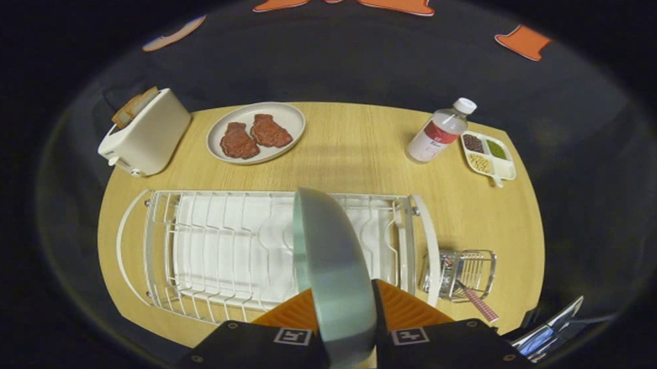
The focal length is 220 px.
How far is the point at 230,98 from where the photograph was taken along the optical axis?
476 mm

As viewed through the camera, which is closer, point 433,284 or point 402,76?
point 433,284

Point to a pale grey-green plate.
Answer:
(333, 273)

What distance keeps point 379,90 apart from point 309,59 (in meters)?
0.18

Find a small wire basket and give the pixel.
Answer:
(466,273)

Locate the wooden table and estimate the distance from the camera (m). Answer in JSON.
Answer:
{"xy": [354, 148], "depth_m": 0.407}

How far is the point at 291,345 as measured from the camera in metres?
0.06

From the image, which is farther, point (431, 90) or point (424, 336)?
point (431, 90)

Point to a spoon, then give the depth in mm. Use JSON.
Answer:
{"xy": [476, 301], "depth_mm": 209}

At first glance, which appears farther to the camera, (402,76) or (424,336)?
(402,76)

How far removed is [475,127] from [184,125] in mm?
715

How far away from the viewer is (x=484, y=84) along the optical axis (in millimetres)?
383

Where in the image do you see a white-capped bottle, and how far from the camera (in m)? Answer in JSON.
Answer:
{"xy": [440, 131], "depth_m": 0.294}

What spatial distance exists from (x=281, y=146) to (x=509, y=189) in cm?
52.0

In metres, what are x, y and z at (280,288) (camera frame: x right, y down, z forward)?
(-0.078, 0.180, 0.292)

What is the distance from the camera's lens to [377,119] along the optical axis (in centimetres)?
43.9

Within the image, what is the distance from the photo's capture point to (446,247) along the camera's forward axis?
13.29 inches

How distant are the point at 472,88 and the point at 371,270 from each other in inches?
21.26

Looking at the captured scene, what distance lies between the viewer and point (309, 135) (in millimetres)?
416

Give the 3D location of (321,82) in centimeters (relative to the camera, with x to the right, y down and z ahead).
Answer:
(-2.1, -27.4, 45.6)

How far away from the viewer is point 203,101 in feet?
1.55

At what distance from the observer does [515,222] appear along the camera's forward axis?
35.3cm

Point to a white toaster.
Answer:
(146, 134)
